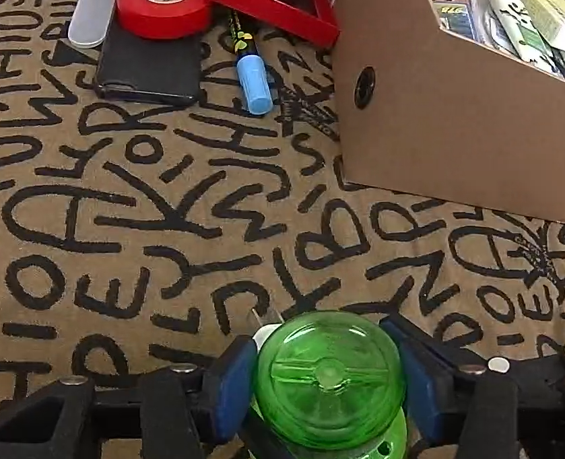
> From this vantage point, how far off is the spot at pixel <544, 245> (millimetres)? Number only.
318
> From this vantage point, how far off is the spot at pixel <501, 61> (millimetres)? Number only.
210
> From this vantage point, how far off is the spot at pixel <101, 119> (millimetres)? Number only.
272
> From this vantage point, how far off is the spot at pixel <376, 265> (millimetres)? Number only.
262
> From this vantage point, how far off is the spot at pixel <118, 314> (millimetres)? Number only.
209
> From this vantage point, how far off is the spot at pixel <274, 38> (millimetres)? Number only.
343
